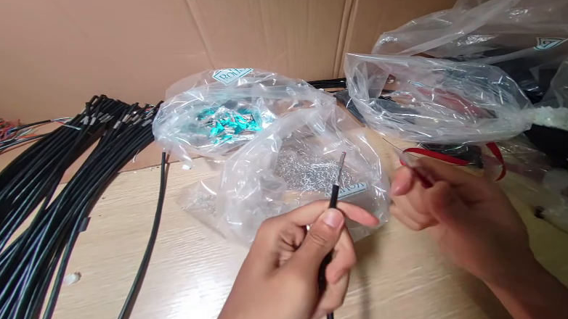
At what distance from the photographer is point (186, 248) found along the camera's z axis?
1.055 ft

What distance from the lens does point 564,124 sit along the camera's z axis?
300 millimetres

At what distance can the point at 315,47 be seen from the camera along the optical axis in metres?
0.37

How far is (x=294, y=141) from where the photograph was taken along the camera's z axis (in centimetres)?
34.2

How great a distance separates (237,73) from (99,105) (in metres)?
0.25

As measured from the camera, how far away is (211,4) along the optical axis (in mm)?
273

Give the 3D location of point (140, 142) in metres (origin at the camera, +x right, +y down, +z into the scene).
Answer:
(-0.229, -0.039, 0.391)

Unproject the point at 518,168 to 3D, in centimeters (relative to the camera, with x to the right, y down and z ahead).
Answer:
(36.2, 2.0, 33.8)

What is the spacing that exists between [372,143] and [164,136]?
0.32 metres

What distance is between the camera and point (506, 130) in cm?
26.2

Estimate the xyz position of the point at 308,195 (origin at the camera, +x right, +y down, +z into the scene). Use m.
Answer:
(0.033, 0.058, 0.314)

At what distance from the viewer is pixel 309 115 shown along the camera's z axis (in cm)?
26.7

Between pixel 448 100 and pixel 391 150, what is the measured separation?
0.538 feet

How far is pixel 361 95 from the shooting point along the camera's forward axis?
33.1 centimetres

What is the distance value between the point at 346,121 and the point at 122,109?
0.42 m

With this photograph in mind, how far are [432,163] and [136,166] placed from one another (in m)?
0.40

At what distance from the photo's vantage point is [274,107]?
0.44 m
